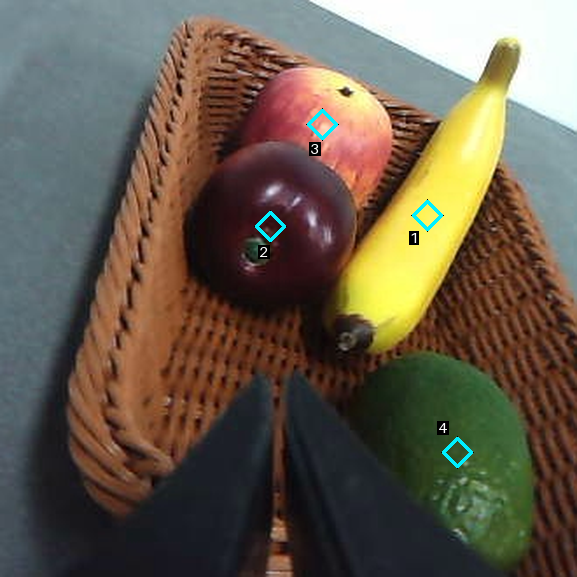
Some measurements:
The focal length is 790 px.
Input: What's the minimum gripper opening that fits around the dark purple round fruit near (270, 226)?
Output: Probably around 0.062 m.
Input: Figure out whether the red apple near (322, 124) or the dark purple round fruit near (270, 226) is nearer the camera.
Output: The dark purple round fruit, I think.
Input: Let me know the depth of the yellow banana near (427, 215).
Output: I'd say 0.353 m.
